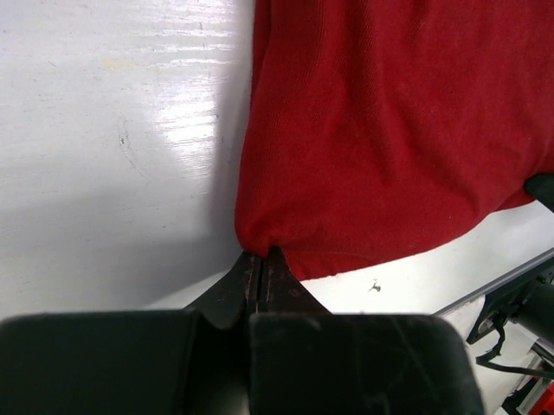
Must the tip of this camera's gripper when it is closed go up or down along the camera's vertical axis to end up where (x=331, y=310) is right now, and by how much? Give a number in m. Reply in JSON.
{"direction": "down", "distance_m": 0.044}

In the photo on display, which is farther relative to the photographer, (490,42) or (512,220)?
(512,220)

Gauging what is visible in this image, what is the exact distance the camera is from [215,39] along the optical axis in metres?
0.101

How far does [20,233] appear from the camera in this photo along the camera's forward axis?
9.8 cm

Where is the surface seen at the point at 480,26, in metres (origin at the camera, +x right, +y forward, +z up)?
(0.090, 0.150, 0.083)

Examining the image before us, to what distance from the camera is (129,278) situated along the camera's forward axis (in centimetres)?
12.5

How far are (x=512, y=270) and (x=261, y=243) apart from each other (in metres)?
0.360

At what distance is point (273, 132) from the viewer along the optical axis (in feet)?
0.389

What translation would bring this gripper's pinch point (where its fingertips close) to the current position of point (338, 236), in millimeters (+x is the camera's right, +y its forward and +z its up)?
(33, 8, 5)

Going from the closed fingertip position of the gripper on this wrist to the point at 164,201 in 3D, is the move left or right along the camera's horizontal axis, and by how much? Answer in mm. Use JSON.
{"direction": "left", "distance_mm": 34}

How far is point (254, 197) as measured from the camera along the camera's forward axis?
0.418ft

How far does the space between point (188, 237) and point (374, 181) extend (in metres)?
0.087

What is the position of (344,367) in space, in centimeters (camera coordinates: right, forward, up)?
(0.6, 3.1, -1.4)

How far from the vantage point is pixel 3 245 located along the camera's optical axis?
9.7 centimetres

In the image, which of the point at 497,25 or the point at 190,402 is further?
the point at 497,25

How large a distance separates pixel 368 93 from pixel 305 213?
0.053 metres

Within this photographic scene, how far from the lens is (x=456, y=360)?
3.2 cm

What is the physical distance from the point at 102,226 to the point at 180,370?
0.089 metres

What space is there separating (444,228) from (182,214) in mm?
152

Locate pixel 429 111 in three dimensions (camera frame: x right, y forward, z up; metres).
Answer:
(0.069, 0.154, 0.046)

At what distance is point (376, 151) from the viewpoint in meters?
0.146

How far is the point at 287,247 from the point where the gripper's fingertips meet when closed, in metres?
0.010

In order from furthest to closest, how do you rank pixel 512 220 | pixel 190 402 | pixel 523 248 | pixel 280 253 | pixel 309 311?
pixel 523 248 → pixel 512 220 → pixel 280 253 → pixel 309 311 → pixel 190 402

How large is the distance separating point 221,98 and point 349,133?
5.5 cm

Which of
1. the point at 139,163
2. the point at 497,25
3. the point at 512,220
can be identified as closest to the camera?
the point at 139,163

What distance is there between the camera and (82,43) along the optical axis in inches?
3.33

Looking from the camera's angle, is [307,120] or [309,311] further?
[307,120]
